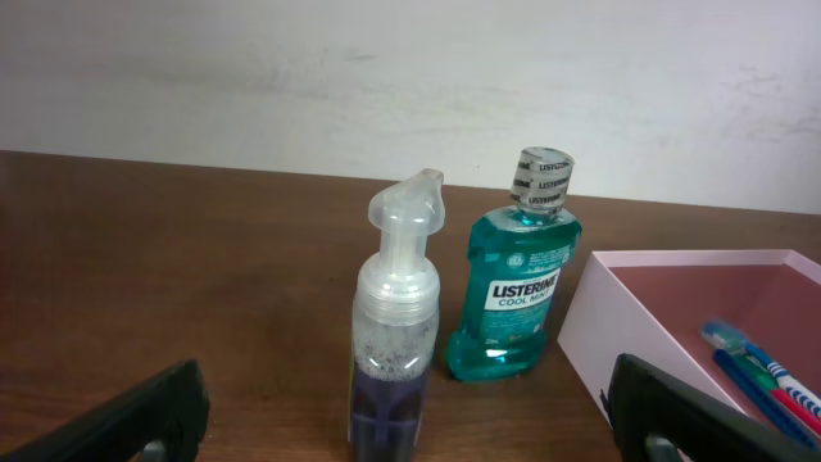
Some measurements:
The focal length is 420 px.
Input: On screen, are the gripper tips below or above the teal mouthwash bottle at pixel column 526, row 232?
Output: Below.
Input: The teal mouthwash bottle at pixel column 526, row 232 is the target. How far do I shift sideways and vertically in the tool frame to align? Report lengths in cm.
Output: 6.8 centimetres right; 3.7 centimetres down.
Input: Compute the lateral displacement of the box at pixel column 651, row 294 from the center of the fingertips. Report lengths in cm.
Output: 19.0 centimetres right.
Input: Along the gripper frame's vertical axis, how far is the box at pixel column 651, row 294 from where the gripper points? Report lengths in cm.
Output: 11.8 centimetres down.
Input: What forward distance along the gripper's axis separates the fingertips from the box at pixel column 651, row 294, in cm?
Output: 20.4 centimetres.
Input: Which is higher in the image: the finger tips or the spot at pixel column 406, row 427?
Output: The finger tips.
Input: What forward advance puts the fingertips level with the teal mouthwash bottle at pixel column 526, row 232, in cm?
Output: 15.0 centimetres.
